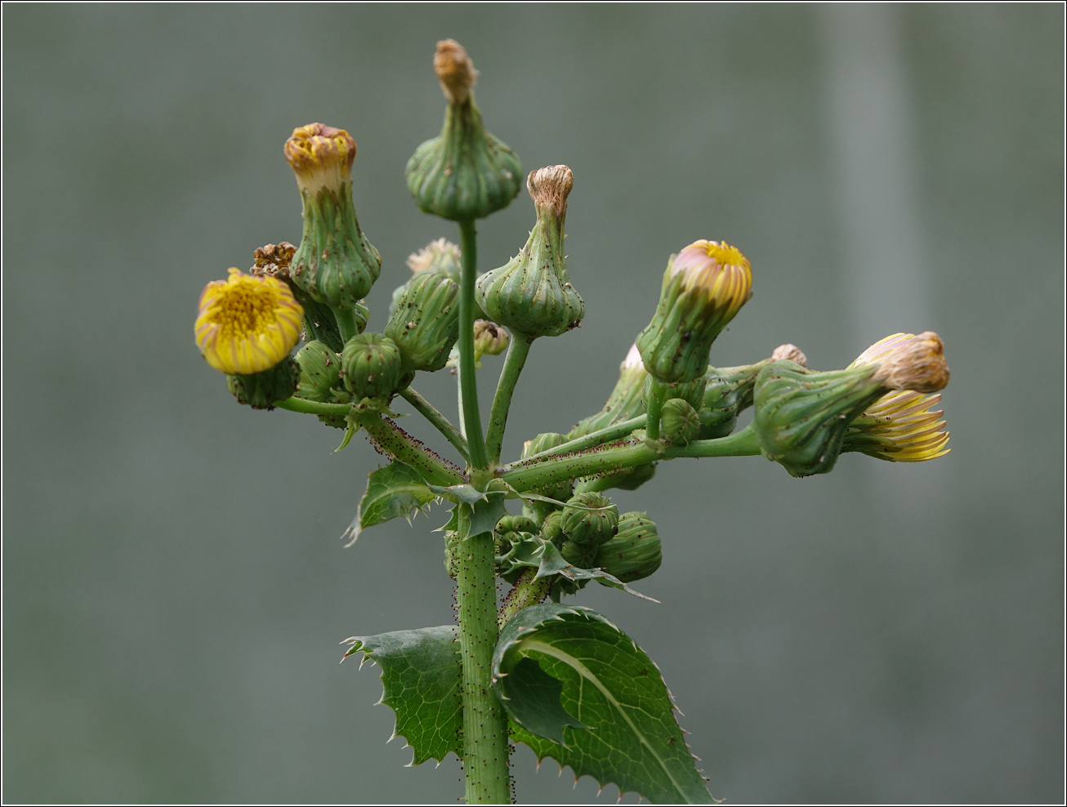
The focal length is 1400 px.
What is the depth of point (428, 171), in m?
0.129
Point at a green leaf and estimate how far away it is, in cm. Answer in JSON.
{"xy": [593, 702], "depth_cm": 15.4}
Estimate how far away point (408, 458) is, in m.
0.145
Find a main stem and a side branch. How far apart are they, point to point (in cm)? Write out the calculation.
Main stem: at (477, 579), depth ≈ 14.6 cm
Side branch: at (622, 458), depth ≈ 14.5 cm
Difference across the image ≈ 2.0 cm
Depth difference = 14.6 - 14.5 = 0.1 cm
Total distance = √(difference across the image² + depth difference²) = √(2.0² + 0.1²) = 2.0 cm
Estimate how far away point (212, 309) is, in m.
0.135
